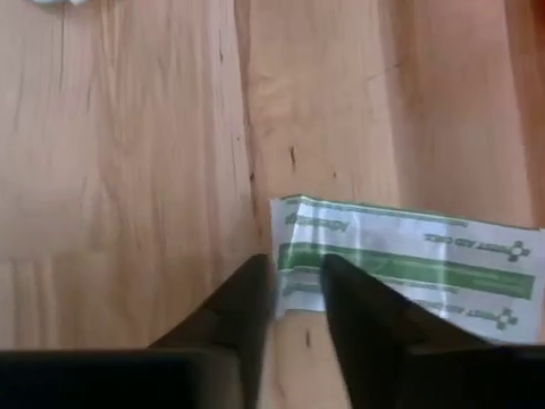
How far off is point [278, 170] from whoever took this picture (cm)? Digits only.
11.0
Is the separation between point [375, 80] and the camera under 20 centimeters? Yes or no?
yes
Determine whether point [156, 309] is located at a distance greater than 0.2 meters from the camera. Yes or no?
no
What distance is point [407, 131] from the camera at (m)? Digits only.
0.115
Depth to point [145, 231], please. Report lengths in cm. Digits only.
10.4
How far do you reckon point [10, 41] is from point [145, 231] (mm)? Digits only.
67
